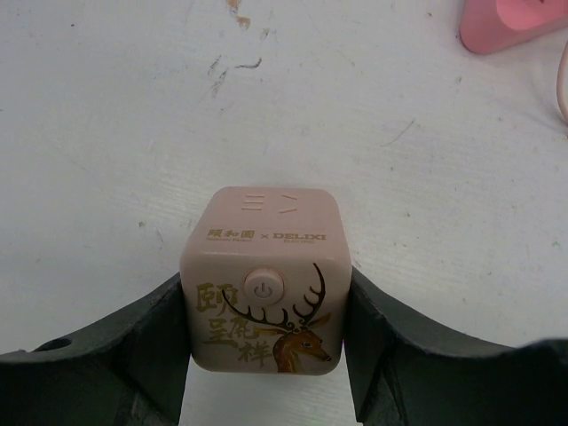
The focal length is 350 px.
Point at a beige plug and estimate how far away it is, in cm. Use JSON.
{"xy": [264, 264], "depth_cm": 10.4}
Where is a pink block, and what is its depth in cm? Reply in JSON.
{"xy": [493, 26], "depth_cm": 18.7}
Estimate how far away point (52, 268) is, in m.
0.177
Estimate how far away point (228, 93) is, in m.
0.197
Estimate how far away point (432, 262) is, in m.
0.191
